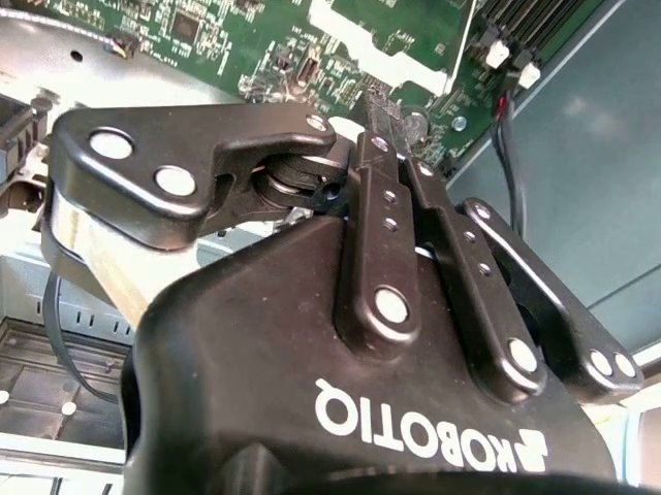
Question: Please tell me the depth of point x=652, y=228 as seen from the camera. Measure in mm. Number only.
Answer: 135

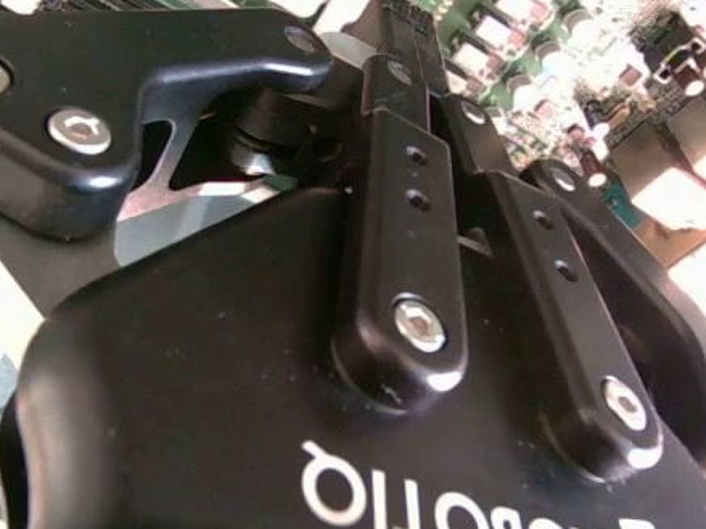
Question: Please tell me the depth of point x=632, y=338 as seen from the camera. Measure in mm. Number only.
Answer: 100

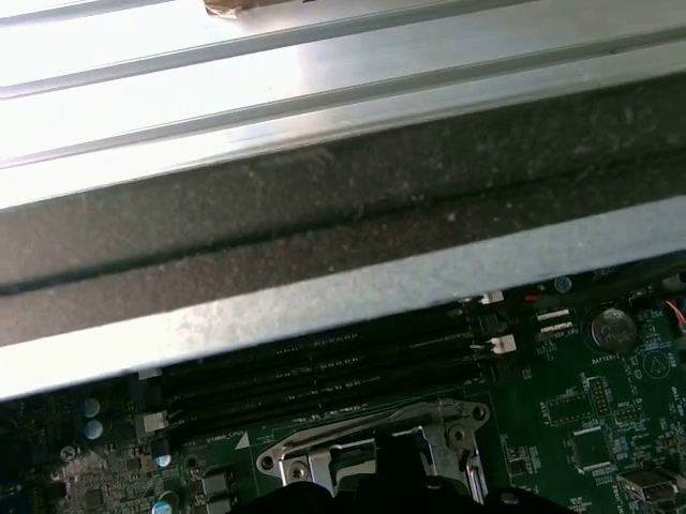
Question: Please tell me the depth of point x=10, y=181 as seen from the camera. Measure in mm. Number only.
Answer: 214

